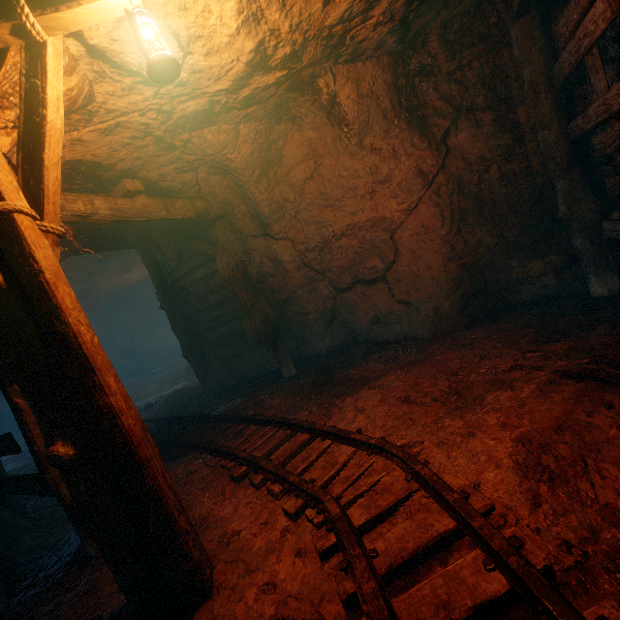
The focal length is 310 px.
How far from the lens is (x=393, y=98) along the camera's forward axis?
198 inches

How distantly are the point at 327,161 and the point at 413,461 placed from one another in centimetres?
503

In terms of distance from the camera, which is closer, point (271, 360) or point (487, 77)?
point (487, 77)

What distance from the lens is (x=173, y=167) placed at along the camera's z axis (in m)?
5.36

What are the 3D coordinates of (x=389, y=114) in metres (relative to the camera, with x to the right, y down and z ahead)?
(1.32, -3.22, 5.12)

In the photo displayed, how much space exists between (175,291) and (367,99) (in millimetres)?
6131

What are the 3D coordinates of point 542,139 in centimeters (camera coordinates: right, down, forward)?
(325, -238, 432)

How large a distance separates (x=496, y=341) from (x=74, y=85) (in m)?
5.60

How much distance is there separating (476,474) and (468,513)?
42 centimetres

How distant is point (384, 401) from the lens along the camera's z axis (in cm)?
371

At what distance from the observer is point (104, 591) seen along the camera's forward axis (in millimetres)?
2842

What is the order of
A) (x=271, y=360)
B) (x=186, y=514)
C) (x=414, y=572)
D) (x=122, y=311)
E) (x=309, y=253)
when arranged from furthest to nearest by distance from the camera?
(x=122, y=311) → (x=271, y=360) → (x=309, y=253) → (x=186, y=514) → (x=414, y=572)

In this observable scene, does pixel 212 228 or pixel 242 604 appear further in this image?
pixel 212 228

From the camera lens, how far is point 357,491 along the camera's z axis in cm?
254

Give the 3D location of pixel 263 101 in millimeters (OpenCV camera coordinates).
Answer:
(-701, -3115, 4625)

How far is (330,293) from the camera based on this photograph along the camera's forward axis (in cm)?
685

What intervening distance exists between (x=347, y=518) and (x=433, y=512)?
62 cm

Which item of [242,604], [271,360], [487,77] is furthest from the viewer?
[271,360]

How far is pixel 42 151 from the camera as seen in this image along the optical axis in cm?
214

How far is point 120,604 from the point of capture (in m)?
2.49

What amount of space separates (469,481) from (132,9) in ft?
13.3

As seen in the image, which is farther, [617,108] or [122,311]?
[122,311]

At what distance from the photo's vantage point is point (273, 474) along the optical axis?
3.23m
